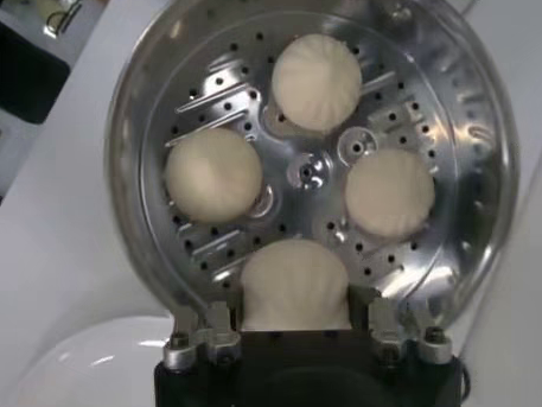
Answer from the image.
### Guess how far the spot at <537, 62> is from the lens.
About 53.6 cm

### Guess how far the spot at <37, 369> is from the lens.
About 43.3 cm

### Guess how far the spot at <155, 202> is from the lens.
About 33.0 cm

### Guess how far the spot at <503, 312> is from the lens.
About 50.5 cm

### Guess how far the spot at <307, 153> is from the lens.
About 34.7 cm

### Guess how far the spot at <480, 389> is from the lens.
About 49.5 cm

